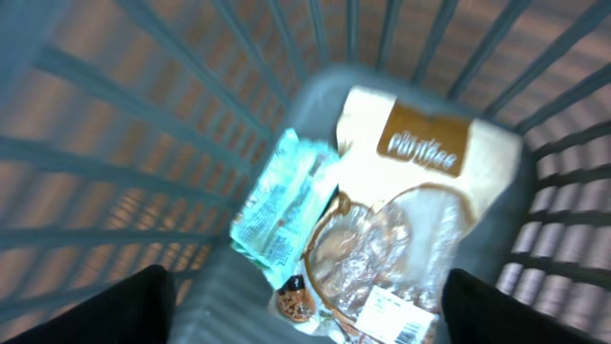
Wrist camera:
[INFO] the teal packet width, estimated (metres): 0.060
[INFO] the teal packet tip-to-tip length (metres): 0.114
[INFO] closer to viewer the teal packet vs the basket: basket
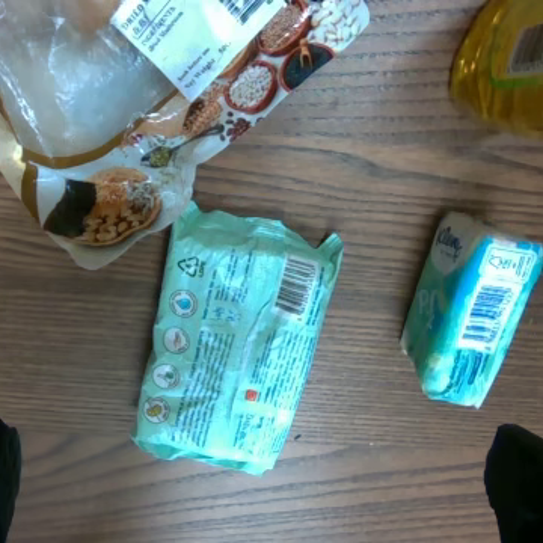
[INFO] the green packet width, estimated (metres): 0.074
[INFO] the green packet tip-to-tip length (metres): 0.124
